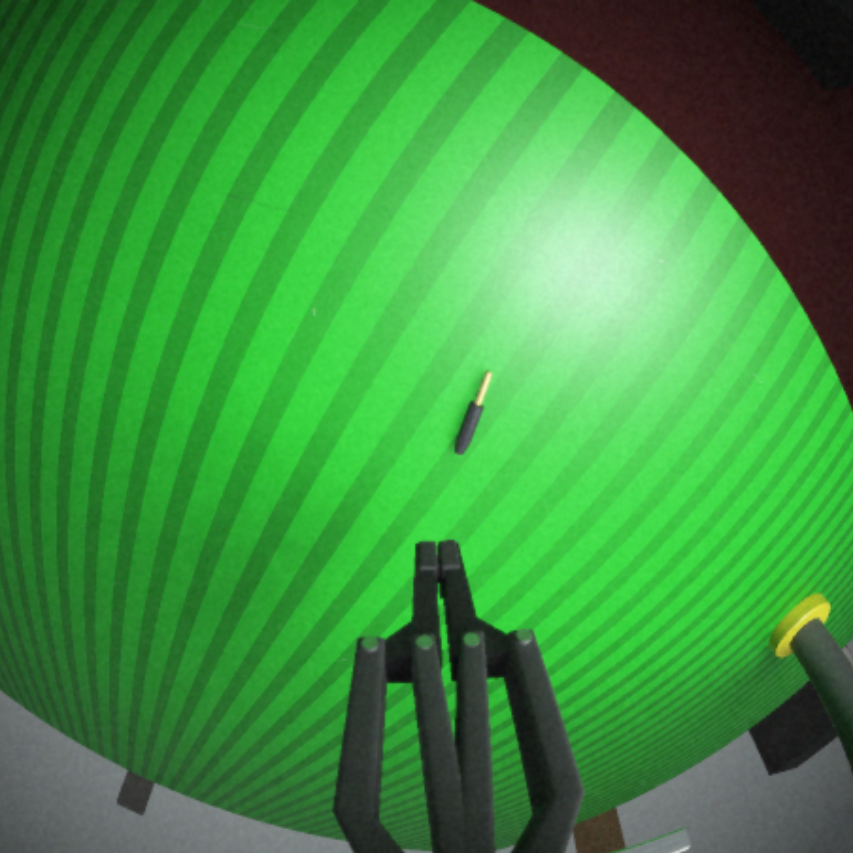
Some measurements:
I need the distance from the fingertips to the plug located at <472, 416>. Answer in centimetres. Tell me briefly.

The gap is 8.0 centimeters.

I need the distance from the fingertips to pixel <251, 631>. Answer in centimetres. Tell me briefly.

The gap is 21.8 centimeters.

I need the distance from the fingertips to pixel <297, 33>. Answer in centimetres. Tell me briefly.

The gap is 24.9 centimeters.

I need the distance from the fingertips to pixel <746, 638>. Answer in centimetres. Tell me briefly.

The gap is 42.5 centimeters.

